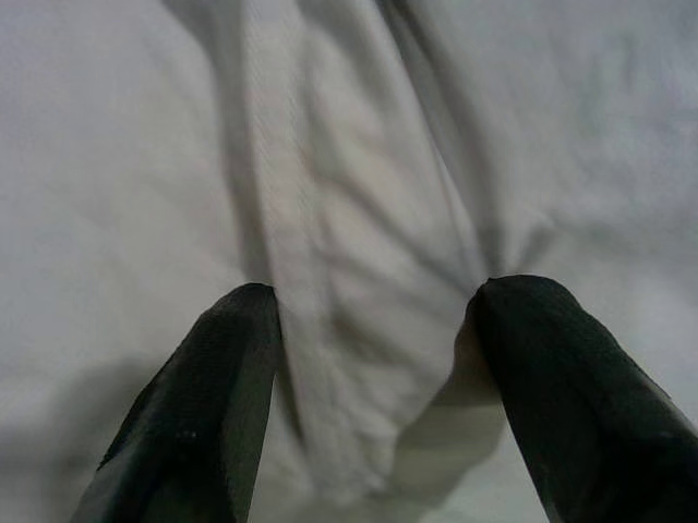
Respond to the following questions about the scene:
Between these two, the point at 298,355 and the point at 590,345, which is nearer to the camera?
the point at 590,345

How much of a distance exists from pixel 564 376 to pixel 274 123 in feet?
0.23

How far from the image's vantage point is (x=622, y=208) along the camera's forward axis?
97 millimetres

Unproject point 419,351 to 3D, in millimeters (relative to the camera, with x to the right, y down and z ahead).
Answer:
(14, 20, 96)

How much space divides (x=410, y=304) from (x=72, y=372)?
76 mm

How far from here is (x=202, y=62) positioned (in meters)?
0.10

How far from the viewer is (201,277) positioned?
0.10m

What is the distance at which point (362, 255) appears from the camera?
3.67 inches

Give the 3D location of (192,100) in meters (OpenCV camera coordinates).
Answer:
(-0.038, -0.038, 0.104)

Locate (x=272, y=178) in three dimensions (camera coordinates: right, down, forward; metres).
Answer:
(-0.017, -0.017, 0.091)

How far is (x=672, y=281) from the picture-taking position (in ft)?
0.33

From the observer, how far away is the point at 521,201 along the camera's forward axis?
0.10 meters

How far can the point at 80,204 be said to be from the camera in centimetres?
10.4

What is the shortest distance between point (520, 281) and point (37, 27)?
0.389 feet

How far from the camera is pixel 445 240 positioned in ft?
0.32

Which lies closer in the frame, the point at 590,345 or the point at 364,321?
the point at 590,345

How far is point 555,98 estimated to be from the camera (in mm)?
94

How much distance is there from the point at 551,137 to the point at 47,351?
0.12m

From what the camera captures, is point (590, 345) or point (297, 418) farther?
point (297, 418)

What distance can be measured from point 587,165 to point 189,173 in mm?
89

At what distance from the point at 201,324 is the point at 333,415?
3.7 cm
